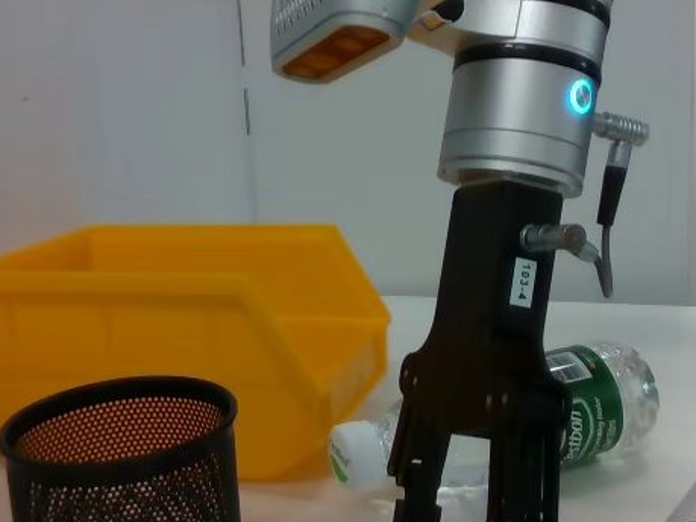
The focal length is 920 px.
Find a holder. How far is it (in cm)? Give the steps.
Position in the image: (126, 506)
Endpoints: (11, 503), (238, 491)
Apparent size = √((238 - 11)² + (503 - 491)²) = 227 px
Actual size ≈ 7.7 cm
Distance = focal length · actual size / apparent size = 920 · 7.7 / 227 = 31.2 cm
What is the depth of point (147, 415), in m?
0.372
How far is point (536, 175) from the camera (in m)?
0.320
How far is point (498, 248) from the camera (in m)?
0.321
